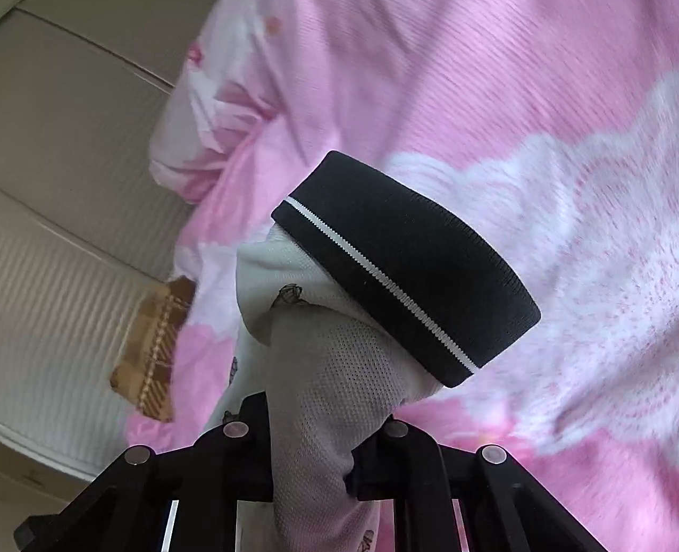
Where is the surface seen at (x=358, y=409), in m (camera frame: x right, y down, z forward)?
(0.005, 0.033, 0.076)

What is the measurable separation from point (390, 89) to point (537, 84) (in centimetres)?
11.9

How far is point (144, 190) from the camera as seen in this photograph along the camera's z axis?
124.1 cm

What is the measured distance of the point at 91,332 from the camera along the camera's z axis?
1.05 m

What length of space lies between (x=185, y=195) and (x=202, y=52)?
326 mm

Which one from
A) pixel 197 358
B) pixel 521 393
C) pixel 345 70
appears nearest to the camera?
pixel 521 393

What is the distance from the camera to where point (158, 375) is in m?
0.43

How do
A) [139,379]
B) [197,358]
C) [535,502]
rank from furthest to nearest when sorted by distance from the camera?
[139,379], [197,358], [535,502]

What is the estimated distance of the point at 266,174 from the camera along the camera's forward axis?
361 mm

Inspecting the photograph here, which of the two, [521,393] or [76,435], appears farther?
[76,435]

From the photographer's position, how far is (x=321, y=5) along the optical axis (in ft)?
0.68

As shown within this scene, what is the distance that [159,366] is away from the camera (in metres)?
0.43

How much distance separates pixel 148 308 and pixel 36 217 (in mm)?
1017

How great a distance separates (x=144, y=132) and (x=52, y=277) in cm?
78.6

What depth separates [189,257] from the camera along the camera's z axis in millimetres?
513

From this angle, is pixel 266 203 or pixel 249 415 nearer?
pixel 249 415

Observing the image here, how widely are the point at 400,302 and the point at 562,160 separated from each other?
115mm

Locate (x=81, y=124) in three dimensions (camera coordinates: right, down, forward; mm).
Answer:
(-1153, -698, 1017)

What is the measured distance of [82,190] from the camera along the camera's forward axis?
1.04 m

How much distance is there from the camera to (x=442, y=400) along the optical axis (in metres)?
0.14

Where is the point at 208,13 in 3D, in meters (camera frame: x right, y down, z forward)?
(-0.770, -1.638, 1.416)

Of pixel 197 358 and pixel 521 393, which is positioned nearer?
pixel 521 393

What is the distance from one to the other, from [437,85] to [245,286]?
141 mm
